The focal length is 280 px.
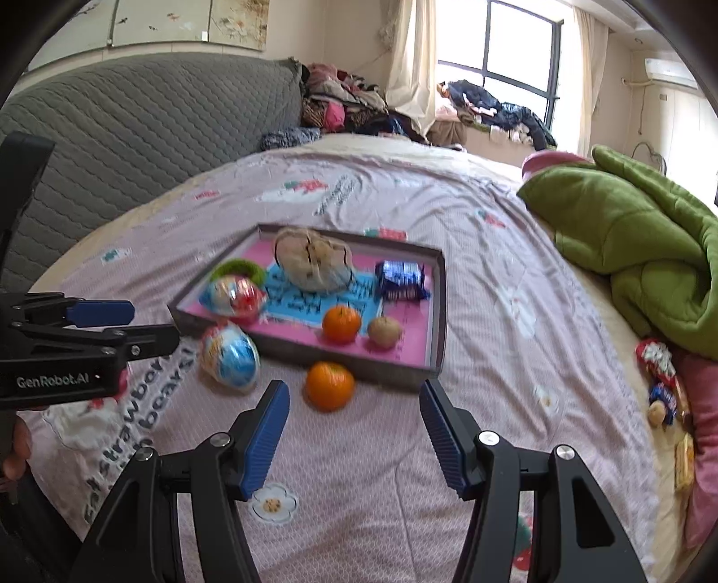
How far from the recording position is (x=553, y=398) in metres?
0.224

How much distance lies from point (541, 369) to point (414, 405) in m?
0.157

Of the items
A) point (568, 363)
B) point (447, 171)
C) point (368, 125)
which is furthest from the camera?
point (368, 125)

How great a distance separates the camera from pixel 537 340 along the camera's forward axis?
28.7 cm

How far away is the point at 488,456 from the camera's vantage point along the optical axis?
67 mm

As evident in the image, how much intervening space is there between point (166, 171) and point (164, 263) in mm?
610

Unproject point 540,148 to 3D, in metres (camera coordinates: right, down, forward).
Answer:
(1.807, -1.629, 1.886)

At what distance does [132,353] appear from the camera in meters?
0.102

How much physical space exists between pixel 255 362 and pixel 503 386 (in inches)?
9.09

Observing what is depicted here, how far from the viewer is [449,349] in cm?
27.9

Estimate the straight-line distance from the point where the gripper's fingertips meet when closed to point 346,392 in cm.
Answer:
9.1

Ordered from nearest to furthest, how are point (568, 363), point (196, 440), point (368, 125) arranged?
point (196, 440)
point (568, 363)
point (368, 125)

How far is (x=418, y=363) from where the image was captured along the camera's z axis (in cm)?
25.9

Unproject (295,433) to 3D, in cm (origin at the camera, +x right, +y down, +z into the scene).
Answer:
(-4.9, 9.5, 20.1)

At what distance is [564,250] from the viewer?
0.474 metres

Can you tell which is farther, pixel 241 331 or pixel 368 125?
pixel 368 125

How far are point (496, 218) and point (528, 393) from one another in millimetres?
470

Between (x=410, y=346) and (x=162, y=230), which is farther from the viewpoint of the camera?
(x=162, y=230)

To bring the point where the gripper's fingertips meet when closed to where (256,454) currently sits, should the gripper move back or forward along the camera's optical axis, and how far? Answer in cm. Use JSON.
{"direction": "back", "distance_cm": 5.5}

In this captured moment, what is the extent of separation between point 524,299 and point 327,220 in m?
0.364

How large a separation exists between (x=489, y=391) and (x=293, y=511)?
0.660 feet

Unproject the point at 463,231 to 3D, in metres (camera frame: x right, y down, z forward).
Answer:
(0.208, -0.160, 0.491)

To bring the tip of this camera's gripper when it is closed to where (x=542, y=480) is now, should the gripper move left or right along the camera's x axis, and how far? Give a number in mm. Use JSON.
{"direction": "right", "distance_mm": 56}

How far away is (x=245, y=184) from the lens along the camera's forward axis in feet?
2.119

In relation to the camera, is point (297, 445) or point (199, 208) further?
point (199, 208)

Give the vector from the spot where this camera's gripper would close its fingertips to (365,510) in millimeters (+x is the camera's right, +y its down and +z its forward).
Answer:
(5, 102, 29)

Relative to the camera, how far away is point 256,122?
1.065 m
